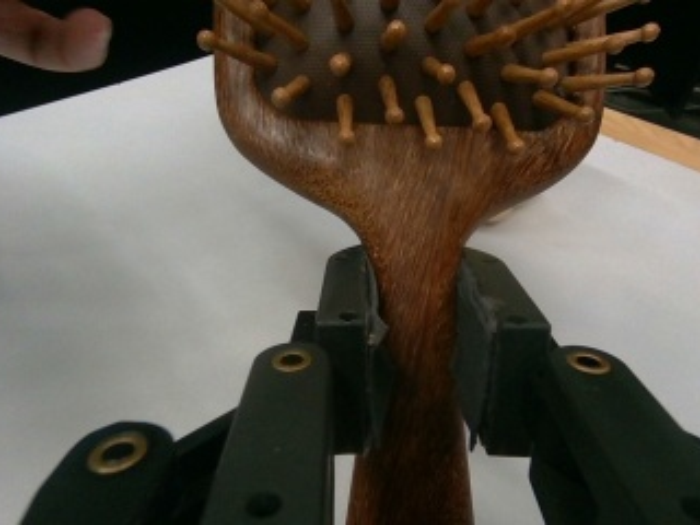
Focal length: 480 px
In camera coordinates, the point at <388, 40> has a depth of 7.5 cm.
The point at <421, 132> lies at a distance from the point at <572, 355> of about 4.1 cm.
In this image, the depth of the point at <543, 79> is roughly 7.5 cm.
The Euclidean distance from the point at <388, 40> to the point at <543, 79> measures 2.6 cm.
